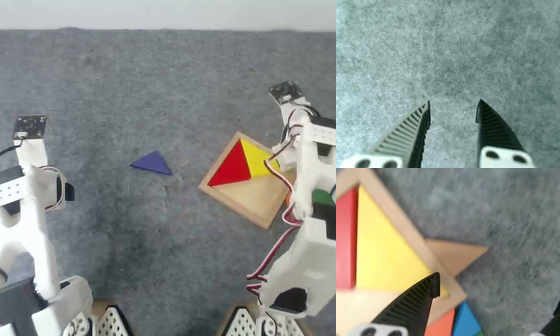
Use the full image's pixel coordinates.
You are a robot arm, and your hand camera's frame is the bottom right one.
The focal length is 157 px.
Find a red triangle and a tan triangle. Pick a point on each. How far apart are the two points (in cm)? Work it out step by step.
Red triangle: pixel (344, 238), depth ≈ 10.6 cm
Tan triangle: pixel (456, 255), depth ≈ 11.8 cm
Difference in the image plane ≈ 7.7 cm
Depth difference = 11.8 - 10.6 = 1.2 cm
Distance = √(difference in the image plane² + depth difference²) = √(7.7² + 1.2²) = 7.8 cm
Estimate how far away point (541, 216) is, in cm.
12.5
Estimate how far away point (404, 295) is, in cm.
9.5
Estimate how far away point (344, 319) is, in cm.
12.9
